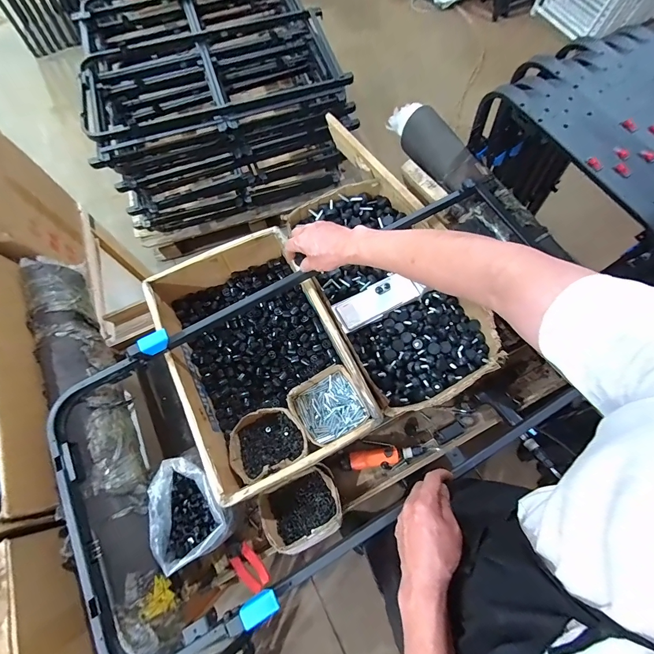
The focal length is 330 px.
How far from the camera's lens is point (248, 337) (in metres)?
0.855

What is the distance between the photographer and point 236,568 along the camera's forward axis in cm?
73.1

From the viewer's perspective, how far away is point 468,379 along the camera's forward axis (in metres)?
0.710

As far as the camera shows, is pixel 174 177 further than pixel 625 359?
Yes

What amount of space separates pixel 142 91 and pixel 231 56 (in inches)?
17.95

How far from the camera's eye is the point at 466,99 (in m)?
2.291

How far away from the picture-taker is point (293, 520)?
74.8cm

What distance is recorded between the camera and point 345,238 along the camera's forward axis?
1.787ft

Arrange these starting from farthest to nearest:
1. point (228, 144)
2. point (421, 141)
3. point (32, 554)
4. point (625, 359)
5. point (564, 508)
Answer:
1. point (228, 144)
2. point (421, 141)
3. point (32, 554)
4. point (564, 508)
5. point (625, 359)

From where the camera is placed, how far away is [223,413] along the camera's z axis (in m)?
0.784

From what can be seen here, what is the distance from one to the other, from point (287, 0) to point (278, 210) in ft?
3.598

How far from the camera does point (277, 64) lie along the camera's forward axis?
5.606 ft

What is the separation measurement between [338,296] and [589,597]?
0.708 metres

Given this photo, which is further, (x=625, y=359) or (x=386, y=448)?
(x=386, y=448)

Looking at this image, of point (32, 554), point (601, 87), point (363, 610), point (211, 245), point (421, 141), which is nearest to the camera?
point (32, 554)

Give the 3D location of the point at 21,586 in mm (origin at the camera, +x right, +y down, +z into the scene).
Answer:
(-483, 411, 538)

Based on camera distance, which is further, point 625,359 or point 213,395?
point 213,395

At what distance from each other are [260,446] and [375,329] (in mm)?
386

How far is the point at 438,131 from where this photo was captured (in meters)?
0.887

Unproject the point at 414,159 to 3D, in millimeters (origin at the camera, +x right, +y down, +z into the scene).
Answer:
(255, -490, 956)

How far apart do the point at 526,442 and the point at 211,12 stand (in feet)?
9.294

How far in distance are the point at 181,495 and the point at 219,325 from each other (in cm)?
39.8

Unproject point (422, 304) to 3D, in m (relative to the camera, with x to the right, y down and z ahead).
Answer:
(0.243, -0.058, 0.839)
